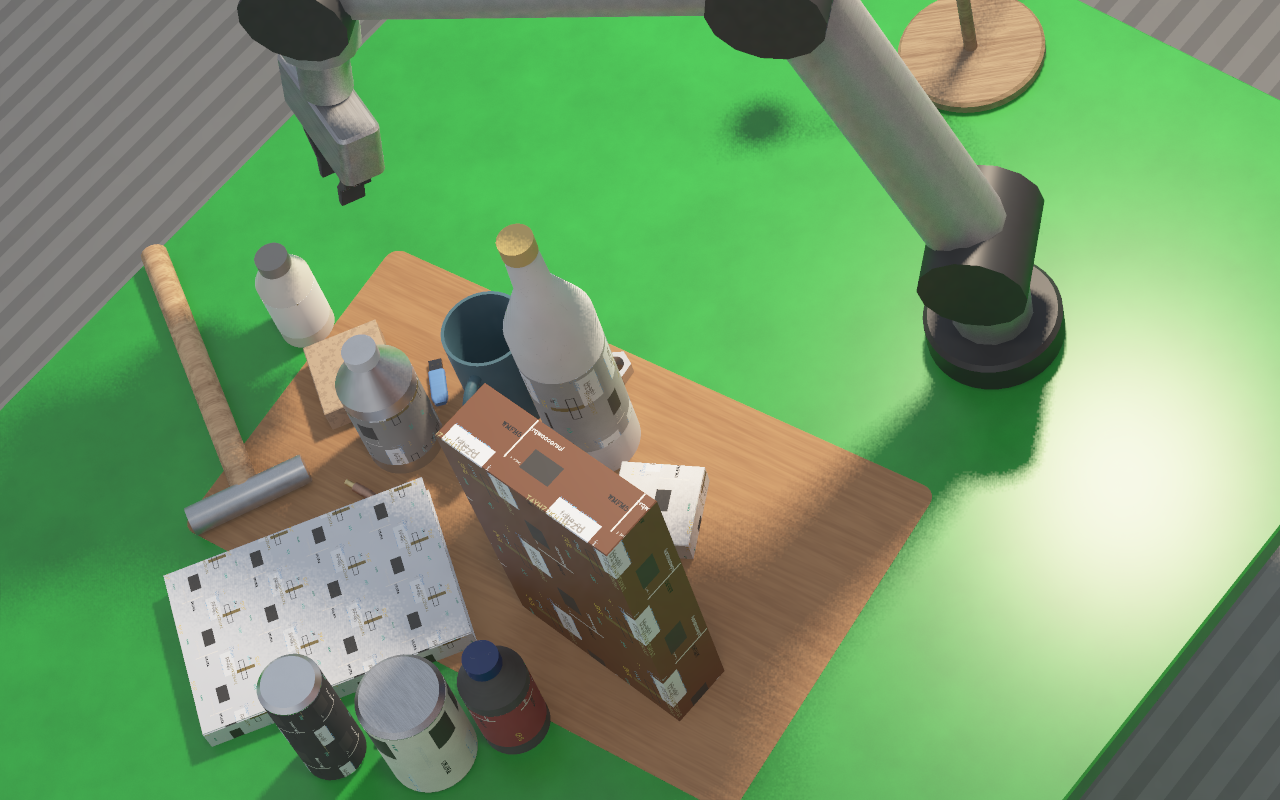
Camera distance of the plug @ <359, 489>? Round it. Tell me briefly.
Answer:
2.4 m or so.
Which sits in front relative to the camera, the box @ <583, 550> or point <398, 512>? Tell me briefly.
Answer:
Should be the box @ <583, 550>.
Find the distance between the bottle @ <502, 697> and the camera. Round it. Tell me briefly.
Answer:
2.2 m or so.
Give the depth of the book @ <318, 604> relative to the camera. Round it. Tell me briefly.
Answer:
2.3 m.
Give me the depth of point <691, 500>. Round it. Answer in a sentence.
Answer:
It's 2.3 m away.
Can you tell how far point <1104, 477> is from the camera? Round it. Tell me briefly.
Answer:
Close to 2.3 m.
